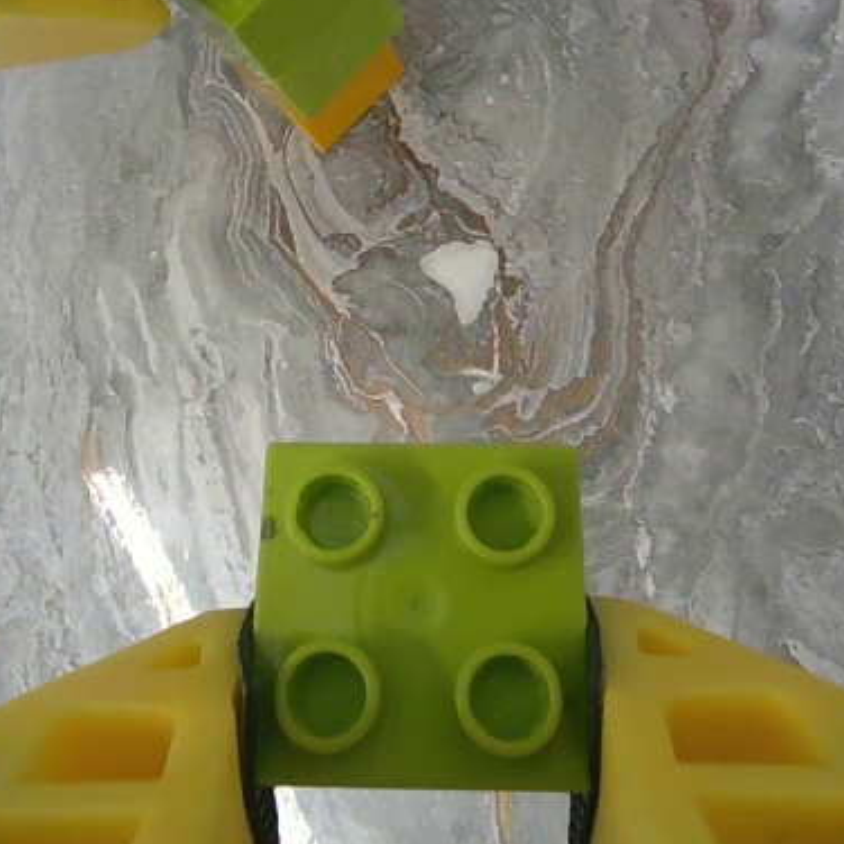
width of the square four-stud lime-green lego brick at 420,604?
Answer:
roughly 31 millimeters
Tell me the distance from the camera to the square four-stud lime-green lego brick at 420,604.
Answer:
roughly 82 millimeters
